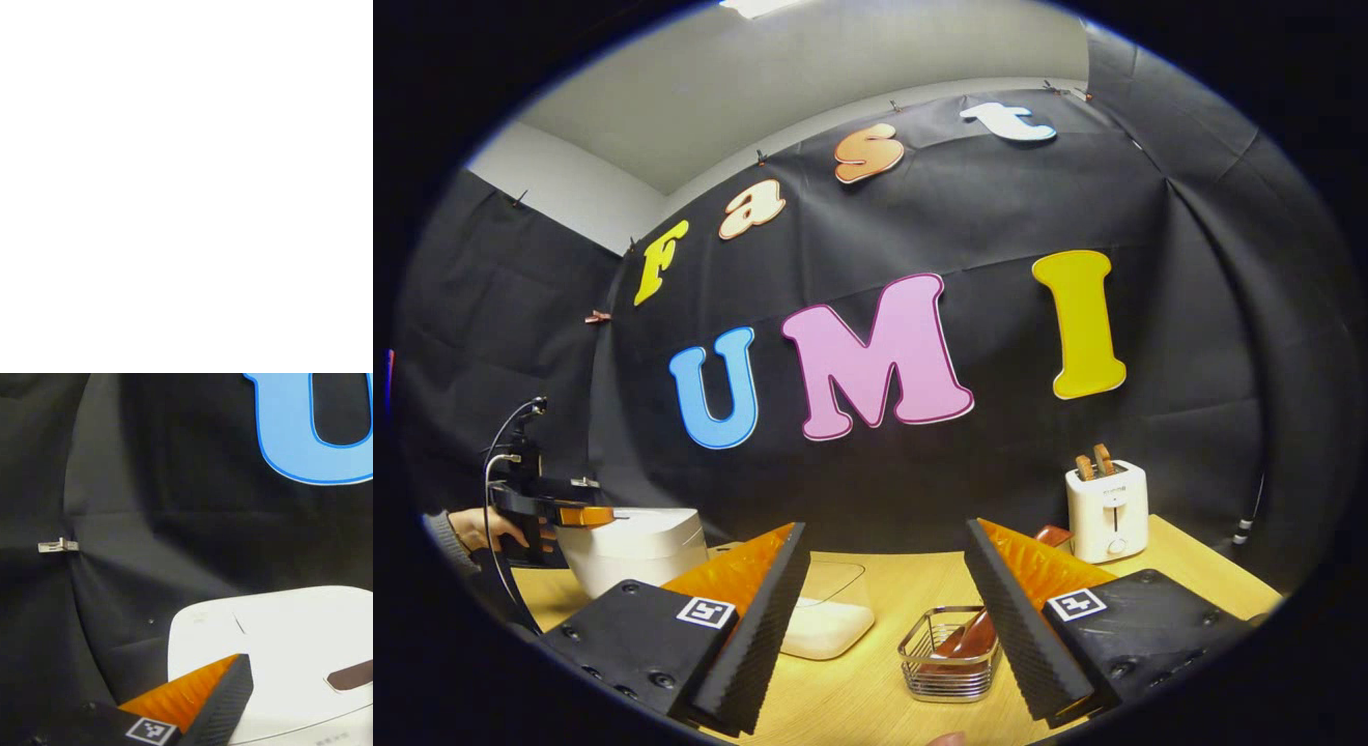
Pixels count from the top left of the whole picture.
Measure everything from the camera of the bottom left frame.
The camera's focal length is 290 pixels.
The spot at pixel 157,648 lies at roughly 51.2 cm from the camera.
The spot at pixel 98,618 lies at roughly 50.9 cm from the camera.
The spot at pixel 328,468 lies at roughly 28.3 cm from the camera.
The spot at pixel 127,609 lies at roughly 50.9 cm from the camera.
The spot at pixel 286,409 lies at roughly 29.4 cm from the camera.
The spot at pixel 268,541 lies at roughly 35.7 cm from the camera.
